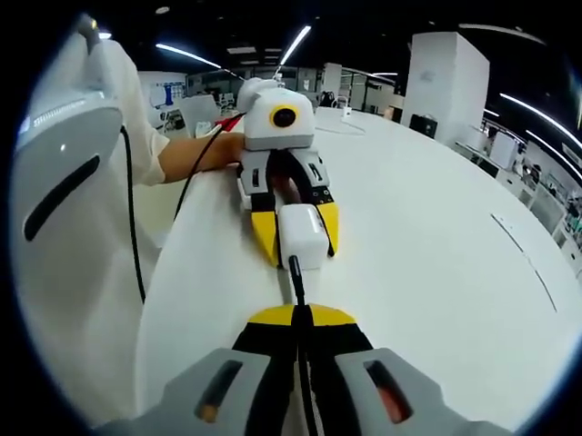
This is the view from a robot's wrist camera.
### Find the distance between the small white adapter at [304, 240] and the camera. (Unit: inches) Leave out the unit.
5.8

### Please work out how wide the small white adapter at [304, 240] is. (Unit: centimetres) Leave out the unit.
3.7

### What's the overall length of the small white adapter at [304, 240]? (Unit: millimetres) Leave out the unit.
57

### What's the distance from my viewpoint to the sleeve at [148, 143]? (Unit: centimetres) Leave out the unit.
24.3

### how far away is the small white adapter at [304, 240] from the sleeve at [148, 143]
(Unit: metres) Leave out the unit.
0.333

